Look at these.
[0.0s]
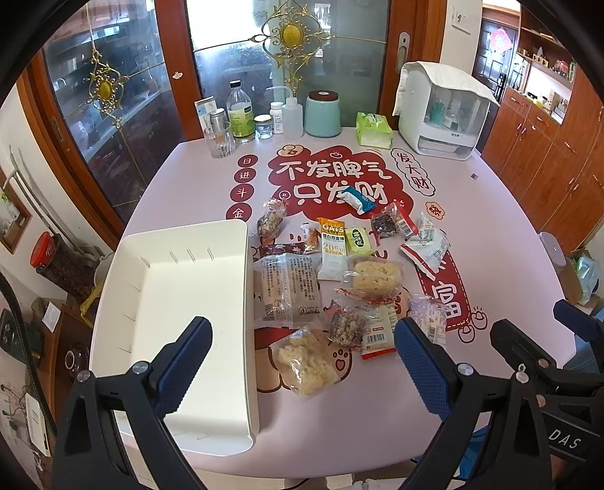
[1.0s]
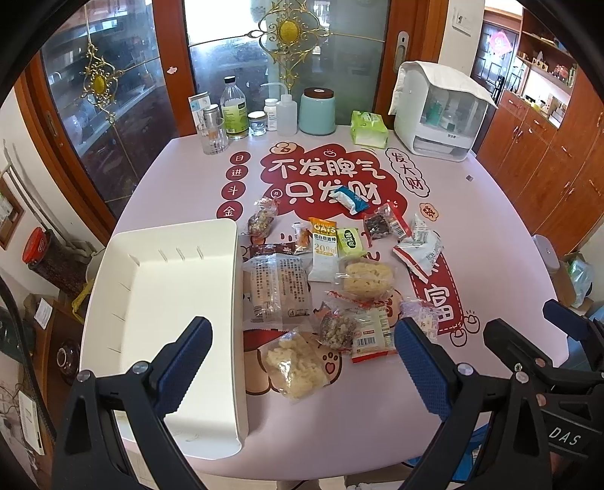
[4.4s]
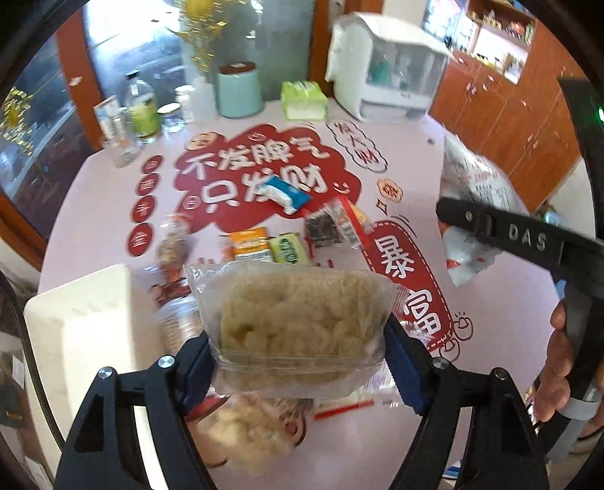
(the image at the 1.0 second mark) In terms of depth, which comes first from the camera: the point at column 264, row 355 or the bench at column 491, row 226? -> The point at column 264, row 355 is the nearer one.
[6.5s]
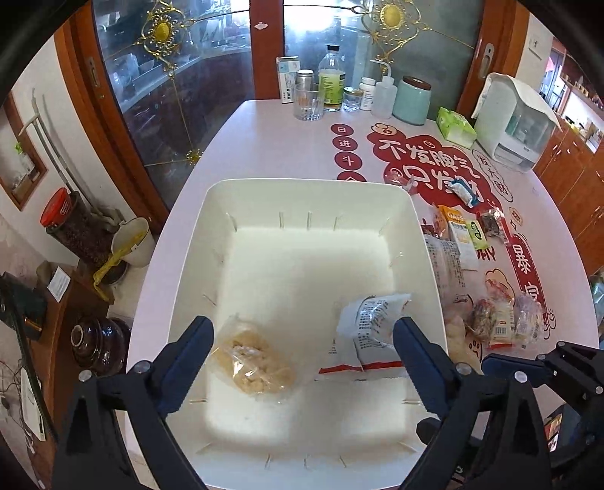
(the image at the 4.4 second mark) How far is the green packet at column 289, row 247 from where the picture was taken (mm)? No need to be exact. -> The depth is 298 millimeters.
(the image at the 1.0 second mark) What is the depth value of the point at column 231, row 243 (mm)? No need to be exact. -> The point at column 231, row 243 sits about 363 millimeters away.
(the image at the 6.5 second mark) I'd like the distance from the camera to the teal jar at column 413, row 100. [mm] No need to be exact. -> 483 millimeters.
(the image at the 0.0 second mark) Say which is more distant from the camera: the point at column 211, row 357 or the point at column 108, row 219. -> That would be the point at column 108, row 219.
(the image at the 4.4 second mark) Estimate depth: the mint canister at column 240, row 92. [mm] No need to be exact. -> I'd estimate 430 millimeters.
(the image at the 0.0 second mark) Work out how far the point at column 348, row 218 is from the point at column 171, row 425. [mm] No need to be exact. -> They're about 486 millimeters apart.
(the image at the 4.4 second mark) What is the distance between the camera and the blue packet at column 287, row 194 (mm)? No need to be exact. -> Its depth is about 330 millimeters.
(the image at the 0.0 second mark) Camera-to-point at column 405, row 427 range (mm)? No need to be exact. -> Maybe 236 millimeters.
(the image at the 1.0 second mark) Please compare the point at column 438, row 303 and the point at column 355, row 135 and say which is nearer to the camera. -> Looks like the point at column 438, row 303.
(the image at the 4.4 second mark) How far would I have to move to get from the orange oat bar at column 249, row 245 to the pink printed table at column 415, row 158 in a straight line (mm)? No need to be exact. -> My estimate is 424 millimeters.
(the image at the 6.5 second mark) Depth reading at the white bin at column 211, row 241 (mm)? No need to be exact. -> Its depth is about 264 millimeters.
